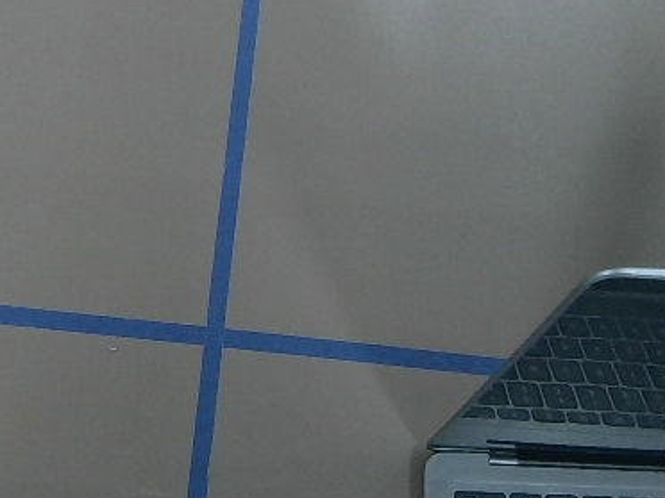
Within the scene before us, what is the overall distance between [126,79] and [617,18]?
0.293 metres

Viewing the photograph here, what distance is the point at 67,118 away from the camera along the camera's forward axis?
44.5 centimetres

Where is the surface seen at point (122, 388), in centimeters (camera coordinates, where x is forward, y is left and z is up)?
(42.9, 10.9, -7.3)

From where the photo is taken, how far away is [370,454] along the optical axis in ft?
1.461

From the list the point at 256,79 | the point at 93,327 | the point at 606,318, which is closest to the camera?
the point at 606,318

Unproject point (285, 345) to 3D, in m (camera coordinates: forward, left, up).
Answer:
(0.446, 0.026, -0.051)

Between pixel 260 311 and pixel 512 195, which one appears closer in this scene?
pixel 260 311

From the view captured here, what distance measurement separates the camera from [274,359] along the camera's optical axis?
1.457 feet

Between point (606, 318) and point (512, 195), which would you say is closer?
point (606, 318)

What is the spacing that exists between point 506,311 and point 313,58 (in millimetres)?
178

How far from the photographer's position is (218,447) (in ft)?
1.420

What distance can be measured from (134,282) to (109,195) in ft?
0.164

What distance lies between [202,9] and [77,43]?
7.4 centimetres

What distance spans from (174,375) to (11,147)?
153mm

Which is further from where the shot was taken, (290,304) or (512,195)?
(512,195)

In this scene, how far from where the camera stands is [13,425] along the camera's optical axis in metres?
0.417

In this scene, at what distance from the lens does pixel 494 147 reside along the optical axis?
1.582ft

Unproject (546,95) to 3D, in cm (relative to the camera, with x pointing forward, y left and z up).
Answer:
(49.2, -12.3, 9.0)

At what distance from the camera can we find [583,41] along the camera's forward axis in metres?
0.501

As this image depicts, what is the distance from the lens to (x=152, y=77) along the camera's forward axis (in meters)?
0.456

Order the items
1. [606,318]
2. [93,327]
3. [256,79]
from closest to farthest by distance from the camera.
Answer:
[606,318], [93,327], [256,79]

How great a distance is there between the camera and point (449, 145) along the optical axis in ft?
1.568

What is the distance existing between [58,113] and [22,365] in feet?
0.453
